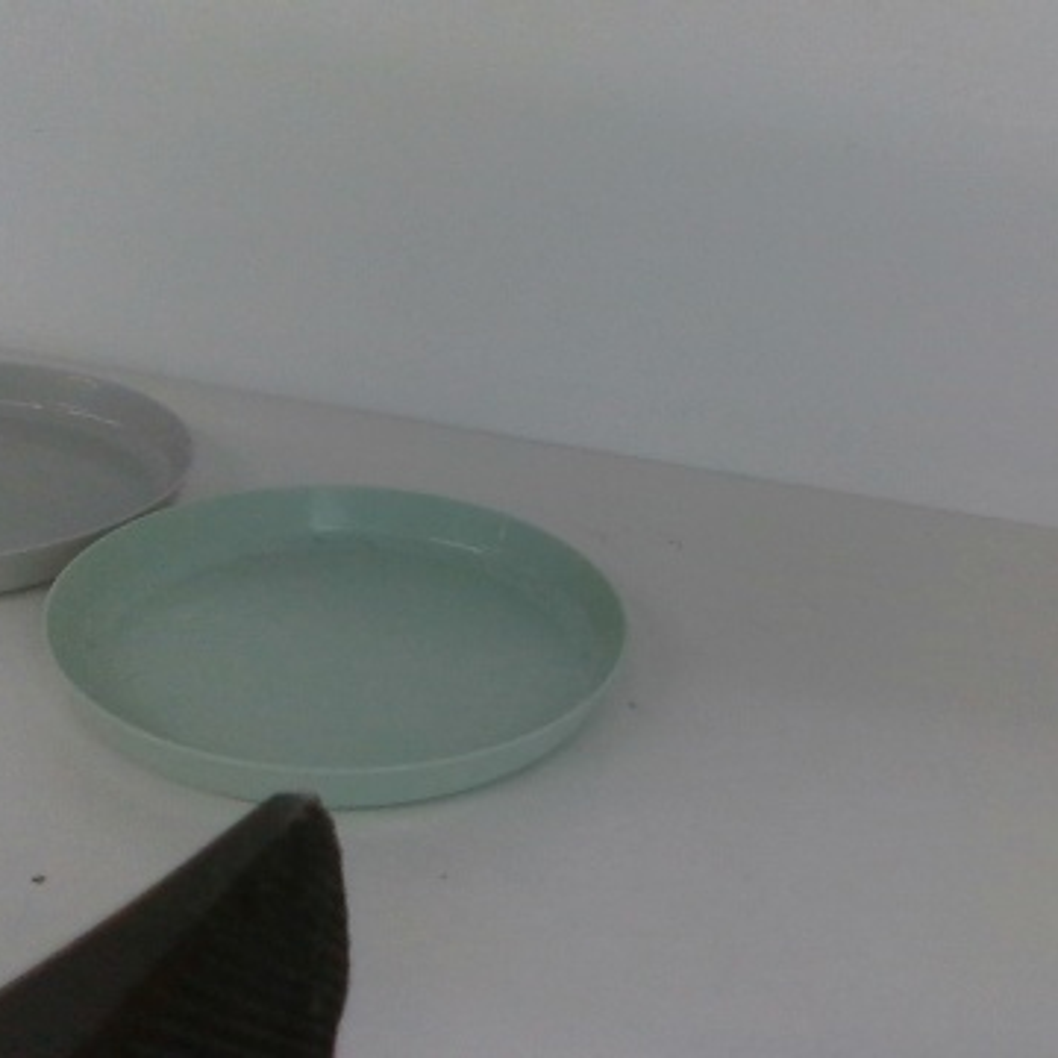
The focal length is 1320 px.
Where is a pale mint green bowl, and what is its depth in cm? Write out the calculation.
Position in the image: (348, 645)
Edges: (51, 648), (621, 648)
Span in pixels = 621 - 51 = 570 px
True span ≈ 17.9 cm
Distance = focal length * true span / span in pixels = 1320 * 17.9 / 570 = 41.5 cm
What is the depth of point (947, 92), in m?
0.562
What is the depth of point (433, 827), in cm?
37.3
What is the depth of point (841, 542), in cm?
59.4
